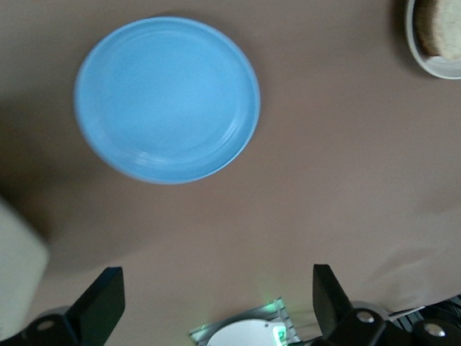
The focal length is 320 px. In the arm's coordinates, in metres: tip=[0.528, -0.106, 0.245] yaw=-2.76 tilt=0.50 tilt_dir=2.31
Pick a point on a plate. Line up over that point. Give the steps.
Plate: pixel (167, 96)
Going straight down, the gripper lands at: (189, 96)
Offset right in the image ~ -0.025 m
Offset up in the image ~ 0.003 m
Image right, in the arm's axes = (cos(yaw), sin(yaw)) = (cos(-2.76), sin(-2.76)) = (-0.928, -0.372)
Image up, in the arm's axes = (-sin(yaw), cos(yaw)) = (0.372, -0.928)
Move = offset right * image right + offset up * image up = -0.025 * (-0.928, -0.372) + 0.003 * (0.372, -0.928) = (0.024, 0.007) m
New position = tip + move = (0.528, -0.106) + (0.024, 0.007) = (0.552, -0.099) m
Length of the move = sqrt(0.024**2 + 0.007**2) = 0.025 m
Lined up before the move (within 0.02 m)? 0.025 >= 0.02, so no
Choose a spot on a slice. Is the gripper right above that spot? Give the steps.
Slice: pixel (458, 11)
Going straight down, the gripper lands at: (189, 96)
Offset right in the image ~ 0.306 m
Offset up in the image ~ 0.081 m
Image right, in the arm's axes = (cos(yaw), sin(yaw)) = (cos(-2.76), sin(-2.76)) = (-0.928, -0.372)
Image up, in the arm's axes = (-sin(yaw), cos(yaw)) = (0.372, -0.928)
Move = offset right * image right + offset up * image up = 0.306 * (-0.928, -0.372) + 0.081 * (0.372, -0.928) = (-0.254, -0.189) m
New position = tip + move = (0.528, -0.106) + (-0.254, -0.189) = (0.274, -0.295) m
Length of the move = sqrt((-0.254)**2 + (-0.189)**2) = 0.317 m
Lined up (within 0.02 m)? 0.317 >= 0.02, so no
